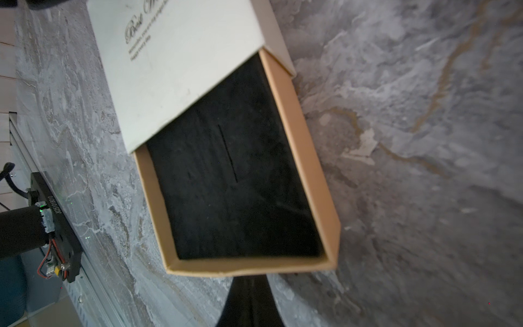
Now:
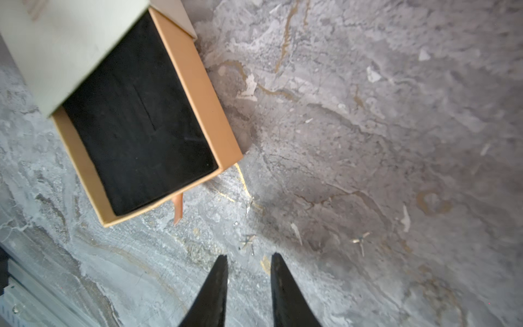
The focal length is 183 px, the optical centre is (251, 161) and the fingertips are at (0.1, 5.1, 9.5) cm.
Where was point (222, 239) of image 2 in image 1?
[292, 322]
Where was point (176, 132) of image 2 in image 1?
[265, 191]
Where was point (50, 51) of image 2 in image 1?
[142, 90]
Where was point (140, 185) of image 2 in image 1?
[210, 237]
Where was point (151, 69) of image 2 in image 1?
[244, 112]
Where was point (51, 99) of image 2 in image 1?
[135, 137]
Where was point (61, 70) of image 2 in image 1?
[149, 109]
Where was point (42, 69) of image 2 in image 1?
[132, 106]
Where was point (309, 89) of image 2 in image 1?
[478, 164]
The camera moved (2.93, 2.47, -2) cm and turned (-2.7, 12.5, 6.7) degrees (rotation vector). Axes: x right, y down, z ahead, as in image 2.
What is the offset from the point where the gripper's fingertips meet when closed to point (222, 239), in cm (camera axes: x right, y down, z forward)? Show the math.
Same point in image 1: (292, 322)
Lens distortion: small
With the camera's turn undone = (292, 322) rotated by (2.7, -12.5, -6.7) degrees = (267, 299)
Parallax in y = 299 − 239 = 60 px
Pixels from centre = 299 − 161 = 138 px
Depth = (focal length × move down − pixels from centre × move ahead) ÷ parallax = (183 × 2.47 − 138 × (-2)) ÷ 60 = (452.01 − (-276)) ÷ 60 = 728.01 ÷ 60 = 12.1 cm
Right of the camera ≈ -1.9 cm
Down from the camera ≈ 4.8 cm
Offset = (right, down, depth) − fingertips = (-1.9, 4.8, 12.1) − (0.1, 5.1, 9.5) = (-2.0, -0.3, 2.6) cm
Between the fingers? no
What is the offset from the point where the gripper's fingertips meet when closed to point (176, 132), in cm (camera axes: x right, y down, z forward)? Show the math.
Same point in image 1: (265, 191)
Lens distortion: small
With the camera's turn undone = (265, 191) rotated by (2.7, -12.5, -6.7) degrees = (228, 183)
Parallax in x = 228 − 176 = 52 px
Pixels from centre = 228 − 251 = -23 px
Depth = (focal length × move right − pixels from centre × move ahead) ÷ parallax = (183 × 2.93 − (-23) × (-2)) ÷ 52 = (536.19 − 46) ÷ 52 = 490.19 ÷ 52 = 9.4 cm
Right of the camera = (x − centre x) × depth ÷ focal length = (176 − 251) × 9.4 ÷ 183 = -3.9 cm
Down from the camera = (y − centre y) × depth ÷ focal length = (132 − 161) × 9.4 ÷ 183 = -1.5 cm
Offset = (right, down, depth) − fingertips = (-3.9, -1.5, 9.4) − (0.1, 5.1, 9.5) = (-4.0, -6.6, -0.1) cm
Between the fingers? no
